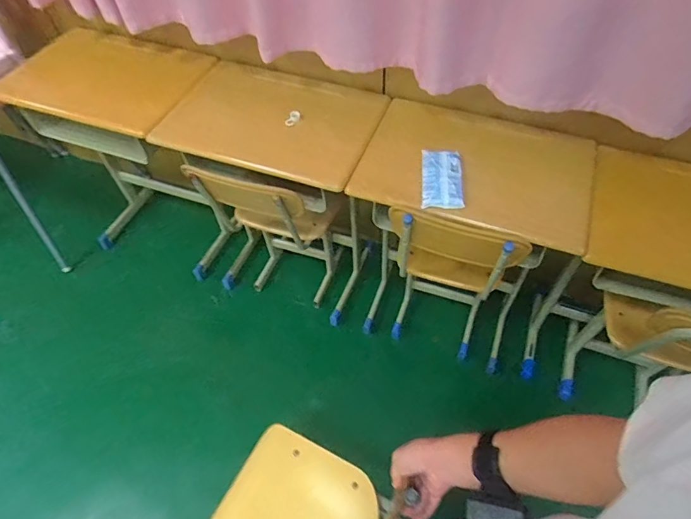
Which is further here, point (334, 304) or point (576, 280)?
point (334, 304)

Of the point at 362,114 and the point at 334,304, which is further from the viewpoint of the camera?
the point at 334,304

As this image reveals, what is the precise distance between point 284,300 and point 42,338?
3.246 ft

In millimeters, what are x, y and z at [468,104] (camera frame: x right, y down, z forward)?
(352, -442, 1273)

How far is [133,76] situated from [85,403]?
1.188m

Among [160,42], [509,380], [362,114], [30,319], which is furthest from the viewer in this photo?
[30,319]

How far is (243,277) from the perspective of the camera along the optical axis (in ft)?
6.477

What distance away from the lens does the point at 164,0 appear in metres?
1.349

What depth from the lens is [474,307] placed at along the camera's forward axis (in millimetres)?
1752

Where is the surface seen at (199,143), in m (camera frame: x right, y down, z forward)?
(-0.489, -0.388, 1.549)

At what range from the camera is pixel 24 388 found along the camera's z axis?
1.755 metres

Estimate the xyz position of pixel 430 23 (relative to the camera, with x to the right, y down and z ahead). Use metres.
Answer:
(0.221, -0.607, 1.154)

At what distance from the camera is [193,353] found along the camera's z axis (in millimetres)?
1847

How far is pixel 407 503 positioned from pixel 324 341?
1.192 m

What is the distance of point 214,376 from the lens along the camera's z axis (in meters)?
1.815

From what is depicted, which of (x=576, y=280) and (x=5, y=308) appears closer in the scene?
(x=576, y=280)

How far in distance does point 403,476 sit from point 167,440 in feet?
4.350

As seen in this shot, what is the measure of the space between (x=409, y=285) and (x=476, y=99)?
0.767m

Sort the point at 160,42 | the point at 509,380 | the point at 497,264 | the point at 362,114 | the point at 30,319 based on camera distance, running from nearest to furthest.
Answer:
the point at 497,264 < the point at 362,114 < the point at 160,42 < the point at 509,380 < the point at 30,319

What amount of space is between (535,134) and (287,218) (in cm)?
76.1

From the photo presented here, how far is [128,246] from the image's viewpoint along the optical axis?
6.990 ft

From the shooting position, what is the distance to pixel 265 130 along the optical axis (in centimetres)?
149.7

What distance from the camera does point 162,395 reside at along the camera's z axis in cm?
175.5
